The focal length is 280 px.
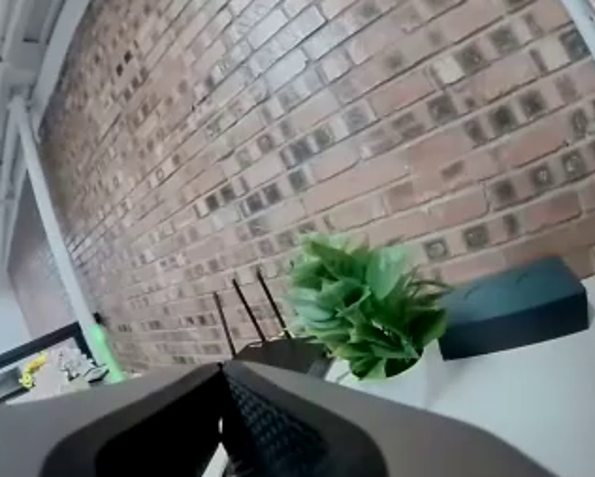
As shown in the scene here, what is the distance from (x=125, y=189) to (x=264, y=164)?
68.5cm

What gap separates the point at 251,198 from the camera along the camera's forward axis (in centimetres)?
73.7

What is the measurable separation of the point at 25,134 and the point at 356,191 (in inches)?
75.75

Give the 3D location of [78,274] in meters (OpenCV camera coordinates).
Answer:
(-1.439, 0.256, 1.518)

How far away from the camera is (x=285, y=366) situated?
56.0cm

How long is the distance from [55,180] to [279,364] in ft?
5.931

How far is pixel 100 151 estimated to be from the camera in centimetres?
102.1

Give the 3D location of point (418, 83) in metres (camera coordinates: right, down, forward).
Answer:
(0.238, -0.282, 0.495)

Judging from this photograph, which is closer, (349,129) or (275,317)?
(349,129)

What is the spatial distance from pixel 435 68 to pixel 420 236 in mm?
318

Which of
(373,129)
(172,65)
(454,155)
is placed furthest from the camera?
(172,65)

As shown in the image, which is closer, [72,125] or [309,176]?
[309,176]

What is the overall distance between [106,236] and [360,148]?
4.026ft

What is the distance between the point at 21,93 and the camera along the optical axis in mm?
1245

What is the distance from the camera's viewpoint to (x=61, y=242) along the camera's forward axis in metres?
1.234

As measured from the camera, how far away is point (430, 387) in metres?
0.409

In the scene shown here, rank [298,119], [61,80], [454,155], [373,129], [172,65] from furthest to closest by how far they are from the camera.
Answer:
[61,80]
[172,65]
[298,119]
[373,129]
[454,155]

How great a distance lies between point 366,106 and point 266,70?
0.840 feet

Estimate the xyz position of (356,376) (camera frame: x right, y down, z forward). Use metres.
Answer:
(0.080, 0.173, 0.351)

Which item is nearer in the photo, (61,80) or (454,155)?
(454,155)

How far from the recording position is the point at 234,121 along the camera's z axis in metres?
0.695

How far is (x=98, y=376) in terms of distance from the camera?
2.867 feet

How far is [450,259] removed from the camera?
558 mm
